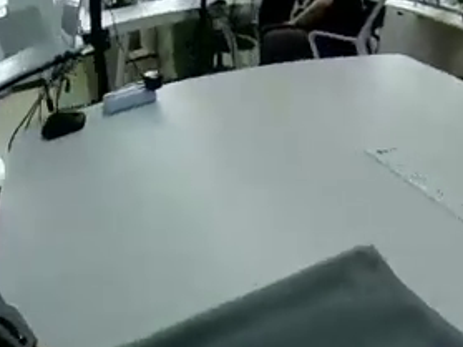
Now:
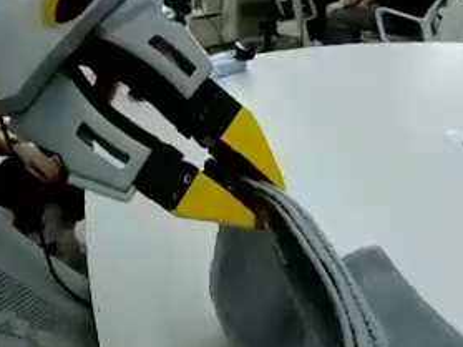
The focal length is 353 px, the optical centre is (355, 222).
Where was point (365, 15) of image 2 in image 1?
[299, 41]
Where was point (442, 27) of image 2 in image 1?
[380, 47]
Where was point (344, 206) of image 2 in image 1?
[241, 233]
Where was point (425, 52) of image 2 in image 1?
[354, 68]
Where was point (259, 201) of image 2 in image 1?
moved
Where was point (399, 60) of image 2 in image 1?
[320, 76]
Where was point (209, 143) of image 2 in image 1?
moved
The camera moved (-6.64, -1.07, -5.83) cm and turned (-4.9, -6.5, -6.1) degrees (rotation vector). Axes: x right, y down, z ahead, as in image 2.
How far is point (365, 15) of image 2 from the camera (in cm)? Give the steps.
In image 1: (299, 41)
Lens distortion: too large to triangulate
Estimated depth ≈ 189.4 cm
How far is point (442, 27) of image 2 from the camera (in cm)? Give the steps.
In image 1: (380, 47)
Lens distortion: too large to triangulate
Estimated depth ≈ 292.1 cm
